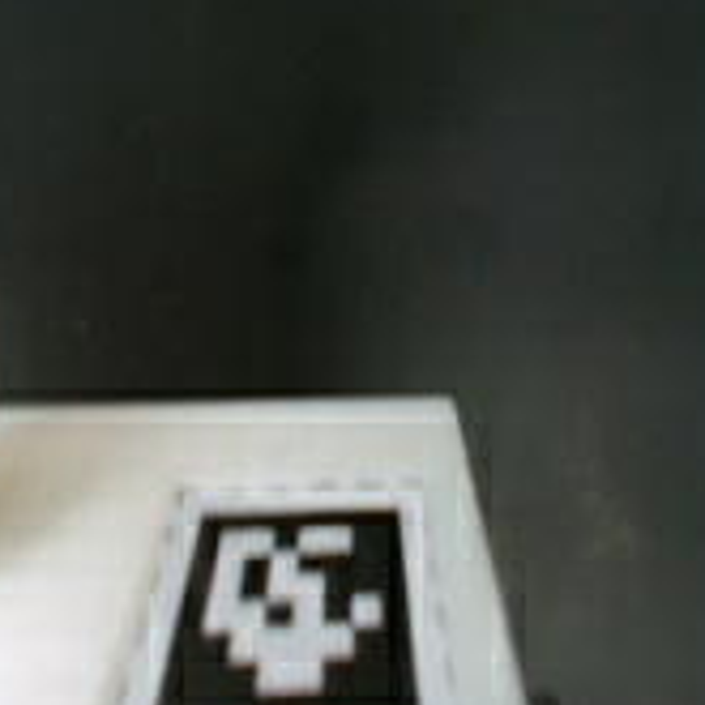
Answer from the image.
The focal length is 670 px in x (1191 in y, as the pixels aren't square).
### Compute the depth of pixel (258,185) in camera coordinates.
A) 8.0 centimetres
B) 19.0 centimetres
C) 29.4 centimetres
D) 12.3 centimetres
D

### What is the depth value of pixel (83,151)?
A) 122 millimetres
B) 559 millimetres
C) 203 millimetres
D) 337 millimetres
A

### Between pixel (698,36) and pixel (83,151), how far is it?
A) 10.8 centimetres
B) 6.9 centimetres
A

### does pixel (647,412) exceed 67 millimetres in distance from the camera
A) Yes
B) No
A

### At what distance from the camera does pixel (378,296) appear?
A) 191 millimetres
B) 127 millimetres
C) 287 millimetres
B

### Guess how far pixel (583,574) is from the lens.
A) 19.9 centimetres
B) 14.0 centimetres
B

